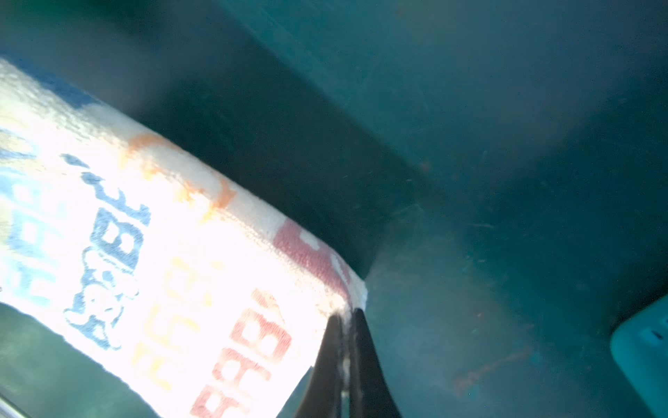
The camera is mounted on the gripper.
How far is pixel (x=570, y=360) away from pixel (x=421, y=326) in cm? A rough figure will do. Spell it out.
Nine centimetres.
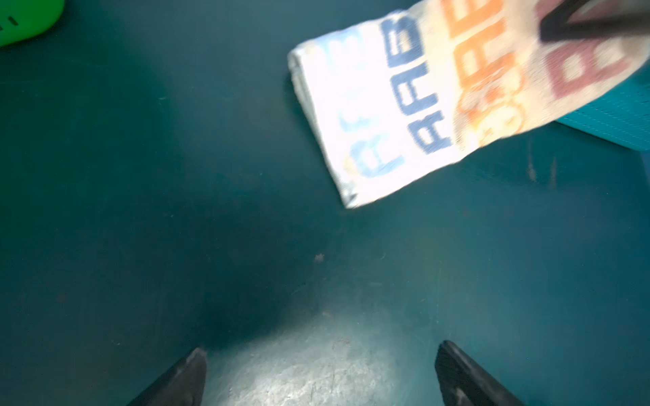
How far is pixel (x=421, y=23) away from pixel (x=359, y=361) in cm? A rough figure will do. Spell it out.
Twenty-five centimetres.
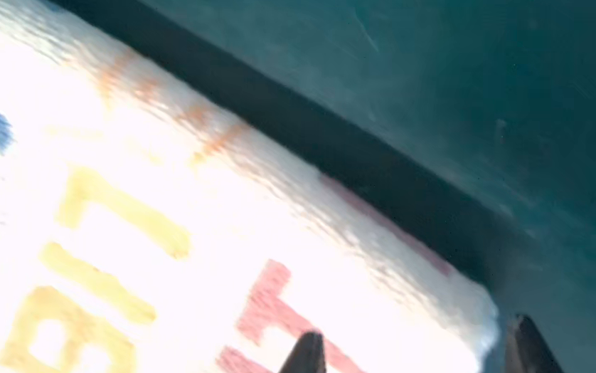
How far is pixel (x=161, y=5) away from pixel (x=144, y=67) in cm? A rough figure will do. Spell it out.
Two centimetres.
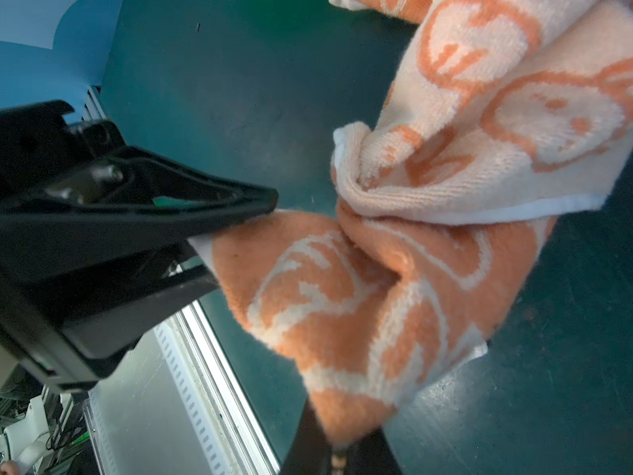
How far is pixel (x=245, y=282) away from pixel (x=460, y=168) in cm? A rough figure will do. Spell it out.
Eight centimetres.
